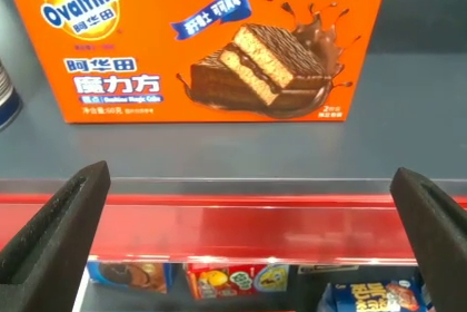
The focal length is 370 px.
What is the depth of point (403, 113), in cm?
23.0
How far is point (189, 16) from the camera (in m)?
0.185
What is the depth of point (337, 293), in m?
0.440
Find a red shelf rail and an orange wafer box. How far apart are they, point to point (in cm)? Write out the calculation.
Red shelf rail: at (308, 228), depth ~ 19.6 cm
Orange wafer box: at (152, 56), depth ~ 20.1 cm
Offset across the image ~ 12.7 cm
Depth offset = 20.1 - 19.6 = 0.5 cm
Straight-line distance = sqrt(offset across the image**2 + depth offset**2) = sqrt(12.7**2 + 0.5**2) = 12.7 cm
